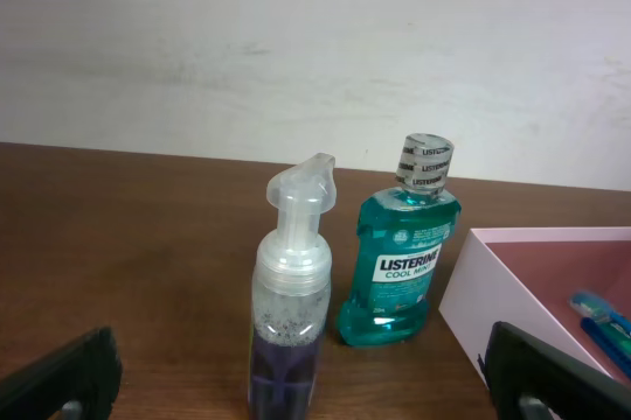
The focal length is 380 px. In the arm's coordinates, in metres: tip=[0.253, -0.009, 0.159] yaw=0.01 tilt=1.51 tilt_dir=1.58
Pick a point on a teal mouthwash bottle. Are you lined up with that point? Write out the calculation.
Teal mouthwash bottle: pixel (410, 211)
Going straight down, the gripper lands: below the image
Error right in the image ~ 0.071 m
Error up in the image ~ 0.148 m
Image right, in the arm's axes = (cos(yaw), sin(yaw)) = (cos(0.01), sin(0.01)) = (1.000, 0.010)
Image up, in the arm's axes = (-sin(yaw), cos(yaw)) = (-0.010, 1.000)
Move = error right * image right + error up * image up = 0.071 * (1.000, 0.010) + 0.148 * (-0.010, 1.000) = (0.070, 0.149) m
Goal = tip + move = (0.253, -0.009) + (0.070, 0.149) = (0.323, 0.140) m
Distance to move = sqrt(0.070**2 + 0.149**2) = 0.165 m
Lined up (within 0.02 m)? 0.165 >= 0.02, so no
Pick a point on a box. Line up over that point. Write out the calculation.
Box: pixel (524, 267)
Going straight down, the gripper lands: below the image
Error right in the image ~ 0.202 m
Error up in the image ~ 0.199 m
Image right, in the arm's axes = (cos(yaw), sin(yaw)) = (cos(0.01), sin(0.01)) = (1.000, 0.010)
Image up, in the arm's axes = (-sin(yaw), cos(yaw)) = (-0.010, 1.000)
Move = error right * image right + error up * image up = 0.202 * (1.000, 0.010) + 0.199 * (-0.010, 1.000) = (0.200, 0.201) m
Goal = tip + move = (0.253, -0.009) + (0.200, 0.201) = (0.453, 0.192) m
Distance to move = sqrt(0.200**2 + 0.201**2) = 0.284 m
Lined up before the move (within 0.02 m)? 0.284 >= 0.02, so no
